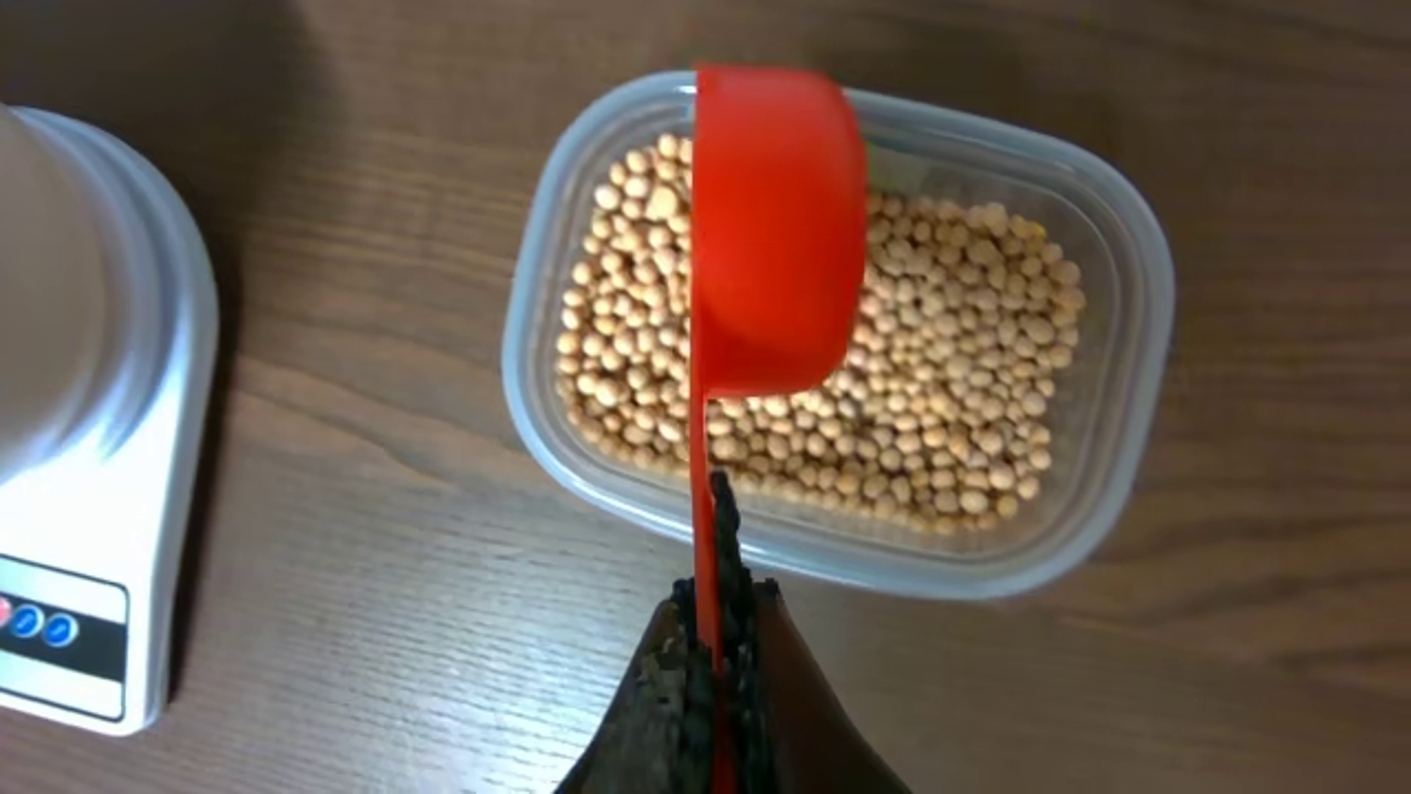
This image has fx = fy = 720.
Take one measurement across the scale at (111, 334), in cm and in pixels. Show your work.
Physical size ≈ 22.0 cm
Edges: (109, 135), (109, 733)
Size in the image = 733 - 135 = 598 px
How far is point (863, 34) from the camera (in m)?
0.246
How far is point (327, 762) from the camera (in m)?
0.269
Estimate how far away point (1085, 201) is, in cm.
17.5
